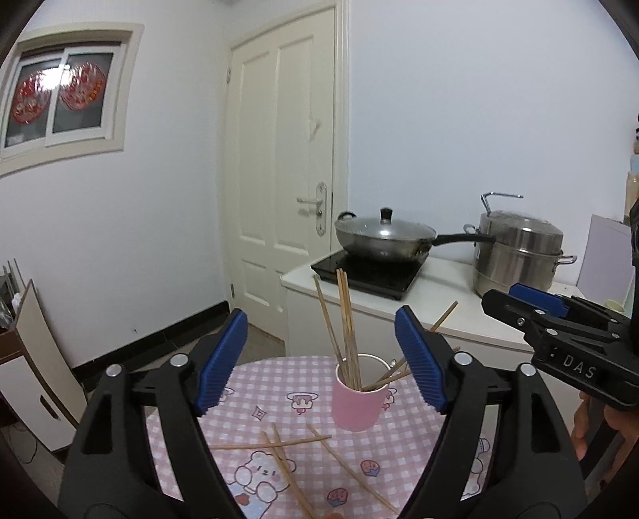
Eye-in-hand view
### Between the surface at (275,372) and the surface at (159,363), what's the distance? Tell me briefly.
Straight line: 129.4 centimetres.

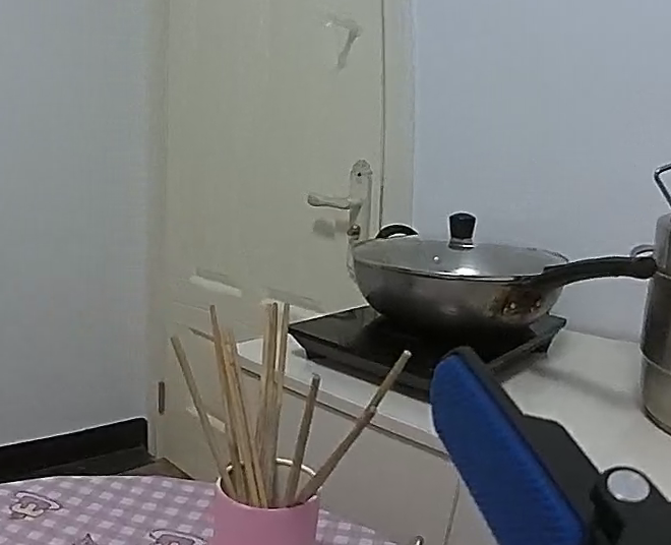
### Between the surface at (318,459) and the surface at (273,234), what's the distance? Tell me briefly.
Straight line: 84.0 centimetres.

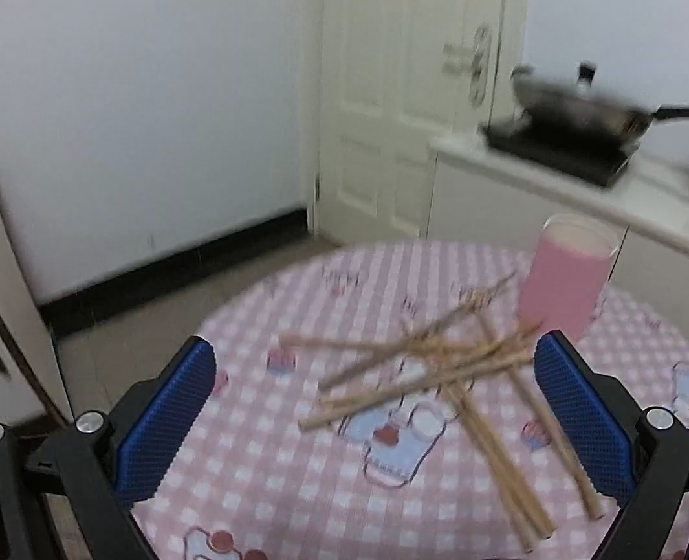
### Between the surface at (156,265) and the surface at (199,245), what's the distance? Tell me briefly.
Straight line: 21.6 centimetres.

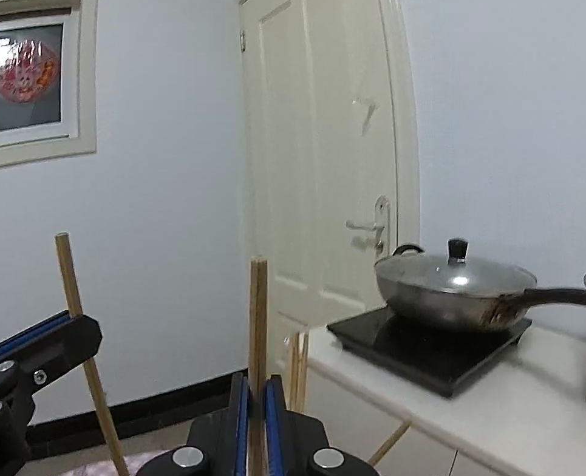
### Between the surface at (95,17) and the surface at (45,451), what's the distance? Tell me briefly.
Straight line: 200.4 centimetres.

